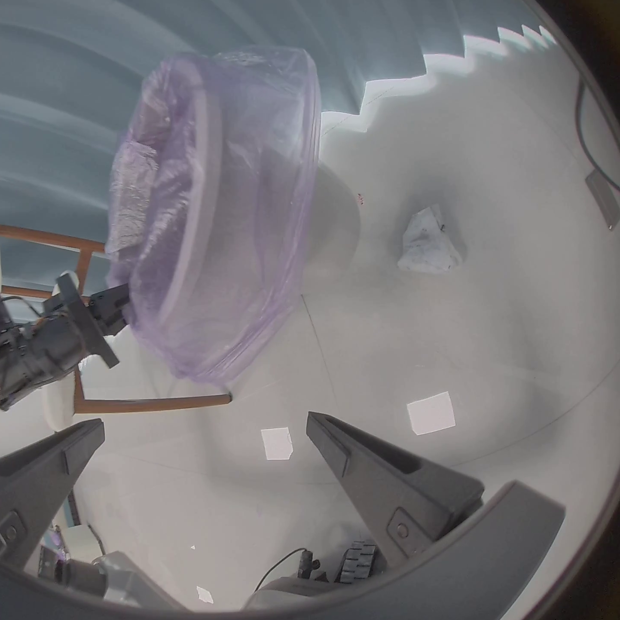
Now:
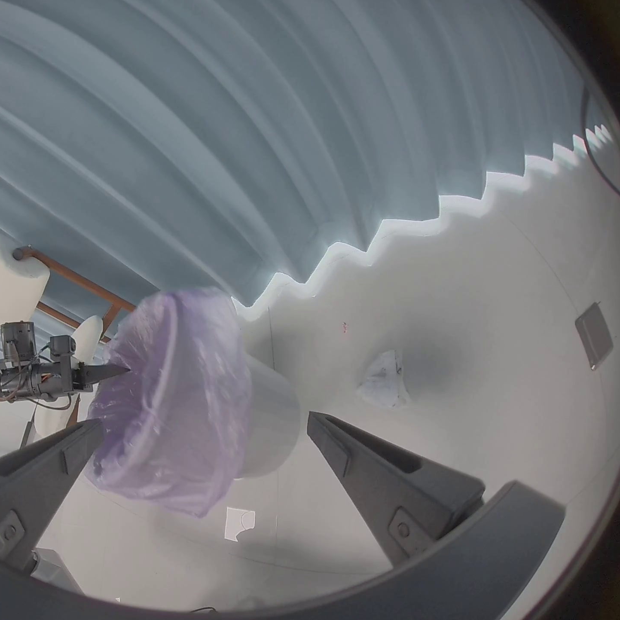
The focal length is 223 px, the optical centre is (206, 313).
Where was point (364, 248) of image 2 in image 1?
[356, 112]
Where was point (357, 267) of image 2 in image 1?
[353, 133]
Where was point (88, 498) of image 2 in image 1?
[134, 468]
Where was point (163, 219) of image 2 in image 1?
[110, 120]
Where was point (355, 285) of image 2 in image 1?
[358, 153]
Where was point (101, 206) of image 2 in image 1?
[31, 139]
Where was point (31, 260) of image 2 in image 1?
out of view
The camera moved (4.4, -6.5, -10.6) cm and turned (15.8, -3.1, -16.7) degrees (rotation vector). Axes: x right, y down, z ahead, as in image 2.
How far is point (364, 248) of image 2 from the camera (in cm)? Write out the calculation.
In image 1: (356, 112)
Lens distortion: too large to triangulate
Depth: about 53.5 cm
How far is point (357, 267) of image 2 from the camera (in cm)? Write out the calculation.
In image 1: (353, 133)
Lens distortion: too large to triangulate
Depth: about 57.0 cm
